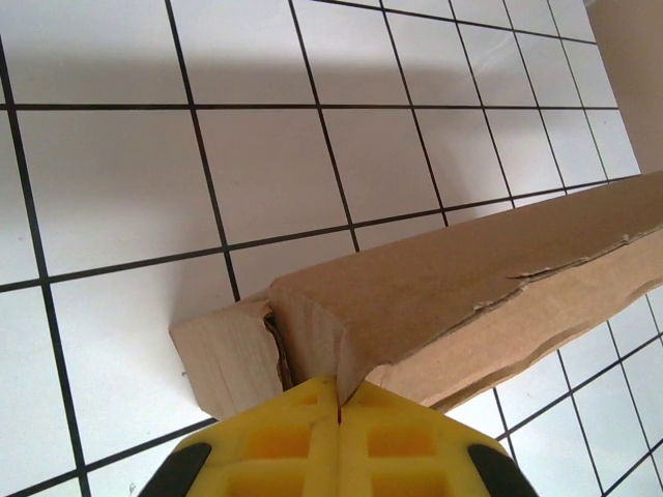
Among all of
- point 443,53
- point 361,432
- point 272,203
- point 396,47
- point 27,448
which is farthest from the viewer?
point 443,53

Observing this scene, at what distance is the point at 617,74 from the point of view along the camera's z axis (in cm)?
62.1

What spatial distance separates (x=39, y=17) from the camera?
0.796ft

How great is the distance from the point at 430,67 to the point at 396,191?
0.481ft

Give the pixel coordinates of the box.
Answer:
[466,280]

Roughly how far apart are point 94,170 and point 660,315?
62.9 cm

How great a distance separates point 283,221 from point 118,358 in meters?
0.13

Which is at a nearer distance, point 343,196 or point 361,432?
point 361,432

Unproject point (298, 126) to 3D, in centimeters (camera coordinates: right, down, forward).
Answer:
(-2.3, -9.5, 31.4)

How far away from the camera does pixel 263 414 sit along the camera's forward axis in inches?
2.92

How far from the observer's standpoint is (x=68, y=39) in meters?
0.25

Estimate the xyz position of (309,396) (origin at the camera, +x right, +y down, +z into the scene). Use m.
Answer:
(-0.004, 0.029, 0.081)

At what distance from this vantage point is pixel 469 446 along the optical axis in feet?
0.21

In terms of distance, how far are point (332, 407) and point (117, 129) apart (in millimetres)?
242

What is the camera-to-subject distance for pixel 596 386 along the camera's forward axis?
0.42 metres

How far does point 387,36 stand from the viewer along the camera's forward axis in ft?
1.25

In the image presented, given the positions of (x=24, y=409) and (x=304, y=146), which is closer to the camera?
(x=24, y=409)

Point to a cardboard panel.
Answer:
(342, 342)

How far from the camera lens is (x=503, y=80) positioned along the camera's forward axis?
1.495ft
